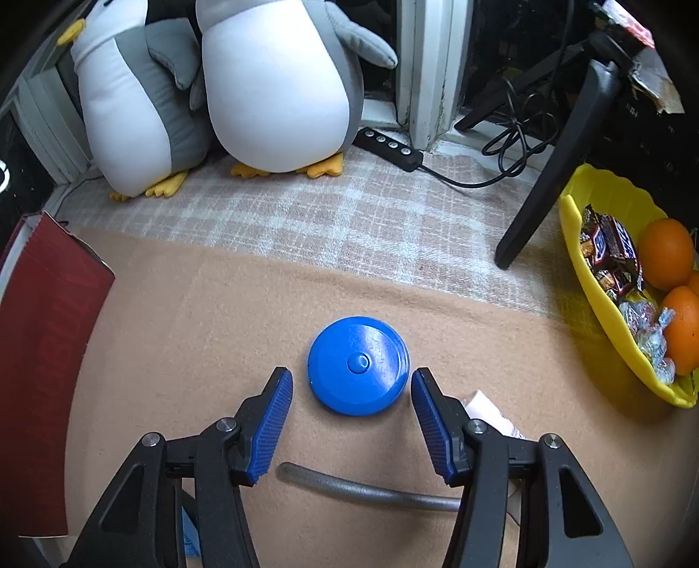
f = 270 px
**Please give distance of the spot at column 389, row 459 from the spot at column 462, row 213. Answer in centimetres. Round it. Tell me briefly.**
Approximately 17 cm.

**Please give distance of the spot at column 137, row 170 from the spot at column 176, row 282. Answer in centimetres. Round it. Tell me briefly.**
Approximately 14 cm.

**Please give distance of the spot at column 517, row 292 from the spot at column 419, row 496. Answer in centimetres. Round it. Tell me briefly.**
Approximately 13 cm.

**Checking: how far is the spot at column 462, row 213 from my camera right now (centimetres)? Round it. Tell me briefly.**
Close to 18 cm.

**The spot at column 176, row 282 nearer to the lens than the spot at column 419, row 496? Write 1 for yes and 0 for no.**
0

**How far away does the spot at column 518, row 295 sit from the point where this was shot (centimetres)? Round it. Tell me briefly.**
I'd estimate 15 cm.

